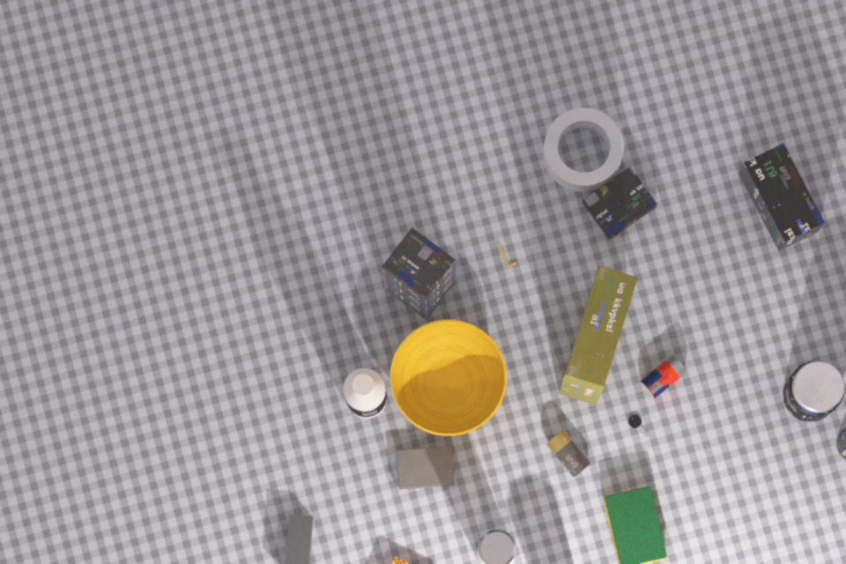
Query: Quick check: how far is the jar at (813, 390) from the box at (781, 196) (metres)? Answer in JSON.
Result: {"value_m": 0.28}
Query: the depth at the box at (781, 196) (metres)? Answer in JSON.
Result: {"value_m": 3.96}
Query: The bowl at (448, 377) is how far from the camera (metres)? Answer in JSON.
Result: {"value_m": 4.00}
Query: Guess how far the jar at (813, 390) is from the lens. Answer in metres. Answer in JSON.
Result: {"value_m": 3.89}
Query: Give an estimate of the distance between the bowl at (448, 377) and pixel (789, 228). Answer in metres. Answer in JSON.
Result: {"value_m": 0.53}
